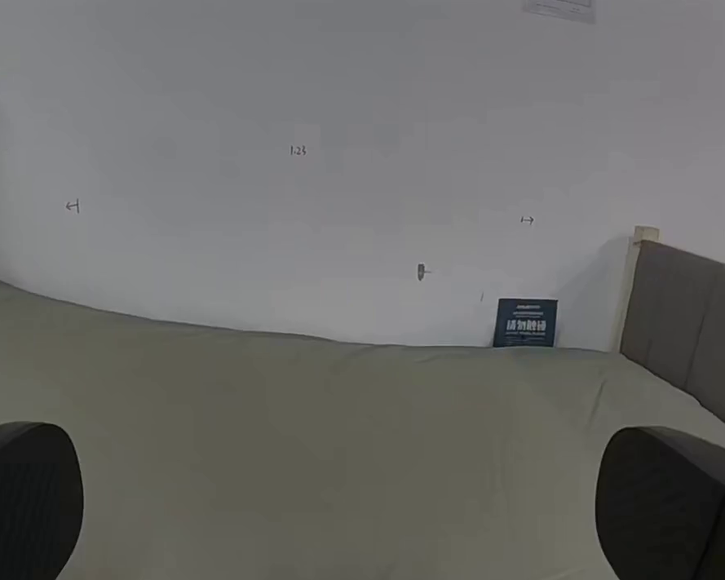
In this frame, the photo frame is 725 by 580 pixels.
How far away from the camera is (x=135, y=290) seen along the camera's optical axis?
3.904ft

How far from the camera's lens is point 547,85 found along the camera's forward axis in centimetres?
107.6

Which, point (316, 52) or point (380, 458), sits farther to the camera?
point (316, 52)

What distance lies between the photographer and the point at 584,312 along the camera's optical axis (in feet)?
4.09

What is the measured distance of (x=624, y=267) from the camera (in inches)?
47.59

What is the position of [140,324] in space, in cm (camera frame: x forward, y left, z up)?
(110.7, 56.5, -10.4)

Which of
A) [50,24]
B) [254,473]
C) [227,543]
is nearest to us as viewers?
[227,543]

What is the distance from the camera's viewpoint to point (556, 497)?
0.61 m

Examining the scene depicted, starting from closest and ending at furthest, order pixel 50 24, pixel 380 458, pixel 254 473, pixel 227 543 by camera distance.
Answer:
1. pixel 227 543
2. pixel 254 473
3. pixel 380 458
4. pixel 50 24

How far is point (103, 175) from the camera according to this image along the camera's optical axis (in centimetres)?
110.4

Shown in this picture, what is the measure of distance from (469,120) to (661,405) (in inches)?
31.79

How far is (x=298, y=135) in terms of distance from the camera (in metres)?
1.09

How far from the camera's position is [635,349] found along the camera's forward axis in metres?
1.08

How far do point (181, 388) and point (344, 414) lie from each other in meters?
0.31

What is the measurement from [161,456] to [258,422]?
0.18m

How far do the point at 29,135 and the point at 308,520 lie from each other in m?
1.25

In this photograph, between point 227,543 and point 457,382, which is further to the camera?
point 457,382

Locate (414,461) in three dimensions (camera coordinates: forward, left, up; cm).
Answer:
(70.5, -8.2, -27.2)

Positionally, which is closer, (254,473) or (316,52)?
(254,473)

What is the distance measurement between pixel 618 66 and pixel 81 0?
1.54m

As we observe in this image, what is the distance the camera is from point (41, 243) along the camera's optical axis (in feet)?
3.77

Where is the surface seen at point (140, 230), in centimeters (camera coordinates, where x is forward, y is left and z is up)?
(114.7, 59.6, 14.4)

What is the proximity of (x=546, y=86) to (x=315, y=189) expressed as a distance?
67.1 cm
